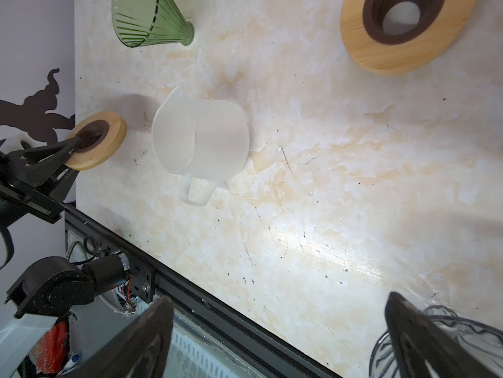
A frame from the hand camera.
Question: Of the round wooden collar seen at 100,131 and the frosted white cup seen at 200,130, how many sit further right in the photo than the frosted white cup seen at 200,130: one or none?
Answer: none

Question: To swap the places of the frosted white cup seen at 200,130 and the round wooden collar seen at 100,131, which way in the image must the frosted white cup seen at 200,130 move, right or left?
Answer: left

